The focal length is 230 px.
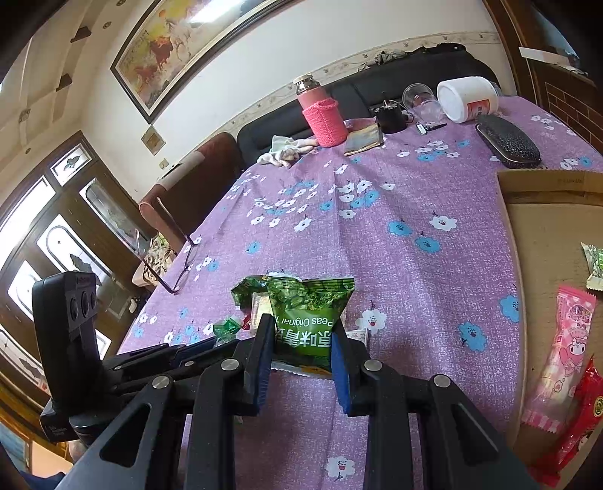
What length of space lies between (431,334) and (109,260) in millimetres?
3470

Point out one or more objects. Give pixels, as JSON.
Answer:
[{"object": "pink packet", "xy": [565, 353]}, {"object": "box", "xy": [545, 226]}]

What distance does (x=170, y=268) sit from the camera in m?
0.485

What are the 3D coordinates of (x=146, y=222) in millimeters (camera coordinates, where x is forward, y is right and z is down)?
(2857, -2240, -564)

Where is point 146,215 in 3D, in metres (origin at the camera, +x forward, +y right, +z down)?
(1.233, -0.964, -0.285)

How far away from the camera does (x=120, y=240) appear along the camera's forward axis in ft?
8.301

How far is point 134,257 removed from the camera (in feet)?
8.770

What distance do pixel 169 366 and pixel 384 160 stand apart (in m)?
0.393

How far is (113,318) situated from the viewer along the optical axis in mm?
2308

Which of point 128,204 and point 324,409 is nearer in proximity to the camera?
point 324,409

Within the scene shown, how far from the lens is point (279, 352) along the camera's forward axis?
110 millimetres

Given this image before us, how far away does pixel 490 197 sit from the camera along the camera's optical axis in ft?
0.579

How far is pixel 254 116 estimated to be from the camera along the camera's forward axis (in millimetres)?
1572

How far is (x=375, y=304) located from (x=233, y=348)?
0.387 feet

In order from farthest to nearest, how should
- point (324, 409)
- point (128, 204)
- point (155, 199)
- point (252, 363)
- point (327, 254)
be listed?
1. point (128, 204)
2. point (155, 199)
3. point (327, 254)
4. point (324, 409)
5. point (252, 363)

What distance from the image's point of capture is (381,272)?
199 millimetres

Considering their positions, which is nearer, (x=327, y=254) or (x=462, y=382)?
(x=462, y=382)

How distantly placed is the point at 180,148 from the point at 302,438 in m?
2.523
